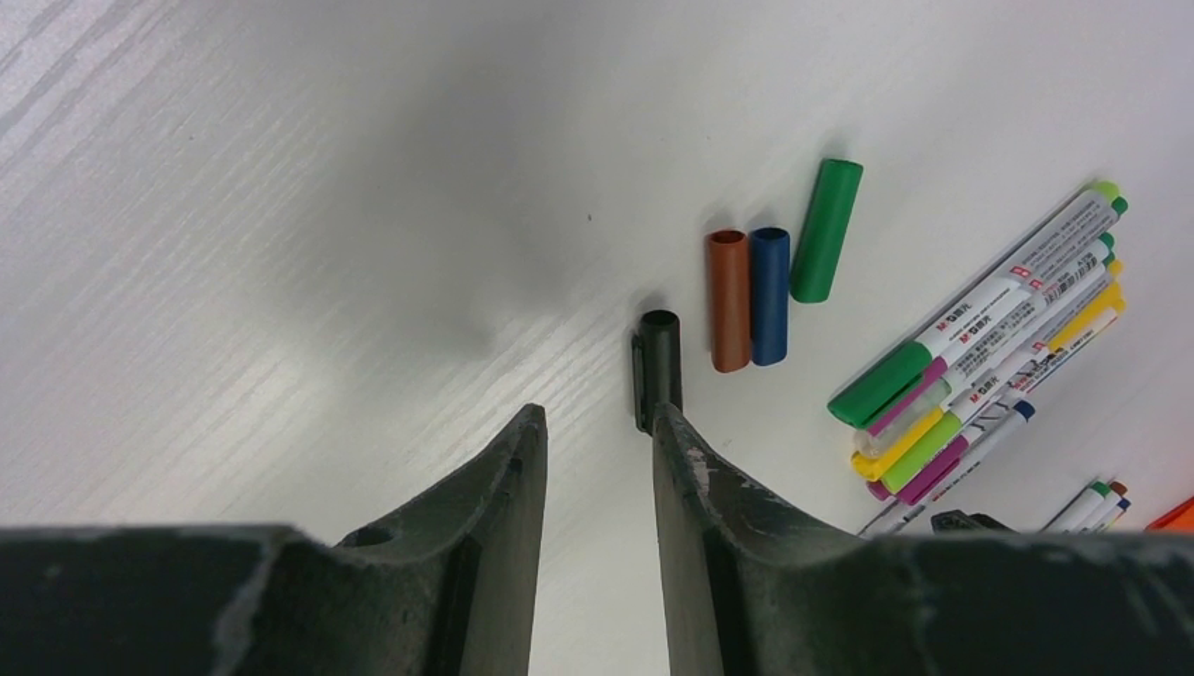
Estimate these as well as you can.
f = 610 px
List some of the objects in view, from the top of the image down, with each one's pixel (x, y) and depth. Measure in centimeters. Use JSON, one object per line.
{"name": "brown marker cap", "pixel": [727, 251], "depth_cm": 16.4}
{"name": "green marker cap", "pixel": [815, 259], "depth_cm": 18.1}
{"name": "black marker cap", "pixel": [655, 347], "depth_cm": 16.9}
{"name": "green marker cap", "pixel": [887, 382], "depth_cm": 22.5}
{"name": "green marker cap", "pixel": [948, 427], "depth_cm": 25.5}
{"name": "white marker", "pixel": [1090, 497], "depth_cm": 38.2}

